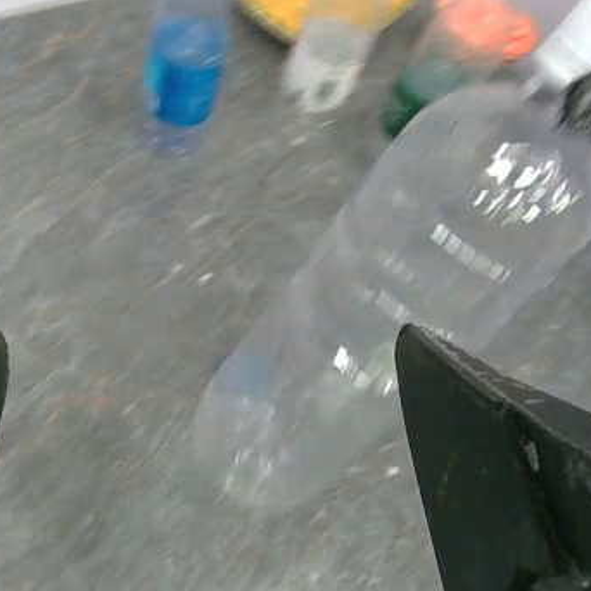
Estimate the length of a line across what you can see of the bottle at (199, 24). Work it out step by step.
True size ≈ 5.5 cm
Endpoints: (154, 18), (226, 28)
Apparent size = √((226 − 154)² + (28 − 18)²) = 73 px
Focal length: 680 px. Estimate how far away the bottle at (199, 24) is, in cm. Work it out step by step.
Depth = focal length × true size / apparent size = 680 × 5.5 / 73 = 51.2 cm
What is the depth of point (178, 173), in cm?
60.7
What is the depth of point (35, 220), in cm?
55.0
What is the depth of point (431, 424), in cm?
12.9
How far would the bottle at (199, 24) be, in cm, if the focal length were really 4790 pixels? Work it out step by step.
Depth = focal length × true size / apparent size = 4790 × 5.5 / 73 = 360.9 cm
